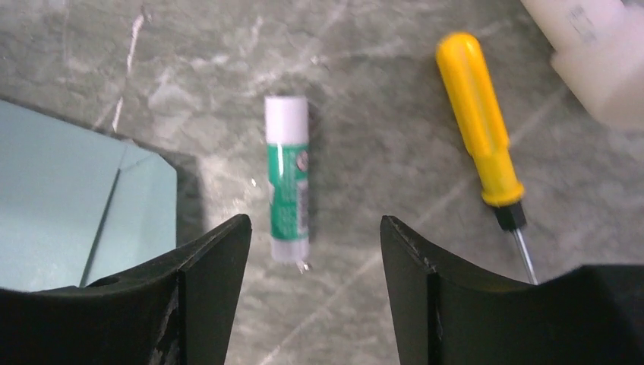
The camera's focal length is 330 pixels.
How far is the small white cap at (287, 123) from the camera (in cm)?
14.4
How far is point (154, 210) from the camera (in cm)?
17.4
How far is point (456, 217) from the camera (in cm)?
17.9
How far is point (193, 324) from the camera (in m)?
0.087
